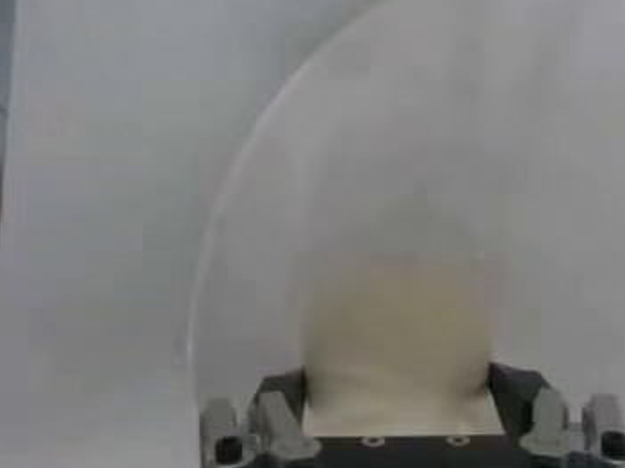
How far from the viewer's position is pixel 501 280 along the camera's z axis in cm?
24.6

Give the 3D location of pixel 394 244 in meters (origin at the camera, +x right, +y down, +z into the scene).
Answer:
(0.035, 0.005, 0.243)

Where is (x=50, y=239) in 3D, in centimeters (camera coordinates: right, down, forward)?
(-10.2, 0.2, 24.2)

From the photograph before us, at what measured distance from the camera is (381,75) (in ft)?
0.755

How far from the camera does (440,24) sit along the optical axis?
0.227 m

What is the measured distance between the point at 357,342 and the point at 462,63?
121mm

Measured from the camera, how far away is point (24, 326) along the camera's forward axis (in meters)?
0.241

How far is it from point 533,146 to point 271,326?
0.134 metres

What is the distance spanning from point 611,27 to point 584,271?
103mm

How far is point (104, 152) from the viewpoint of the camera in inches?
9.59

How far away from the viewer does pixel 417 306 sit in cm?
23.6

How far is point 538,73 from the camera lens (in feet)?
0.786

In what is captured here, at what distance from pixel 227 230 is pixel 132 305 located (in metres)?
0.051

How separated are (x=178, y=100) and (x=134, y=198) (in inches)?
1.70

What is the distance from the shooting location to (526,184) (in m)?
0.246

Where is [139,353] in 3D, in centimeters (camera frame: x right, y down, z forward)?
(-6.9, 4.8, 24.3)

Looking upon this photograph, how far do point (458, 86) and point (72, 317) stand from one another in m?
0.181

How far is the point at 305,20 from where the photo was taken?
0.813 feet
